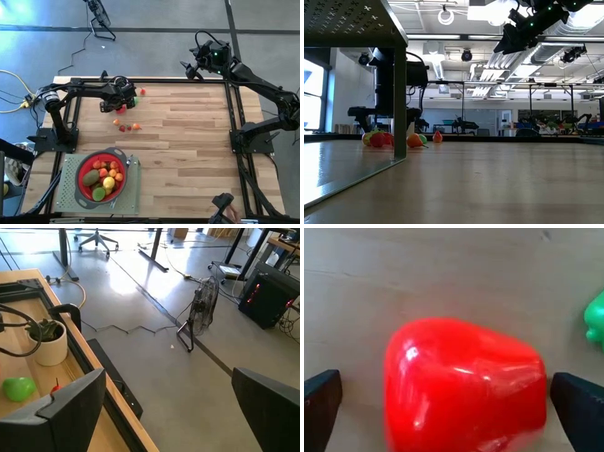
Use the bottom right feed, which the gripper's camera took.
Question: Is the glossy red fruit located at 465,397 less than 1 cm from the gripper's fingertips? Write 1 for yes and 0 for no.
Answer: 0

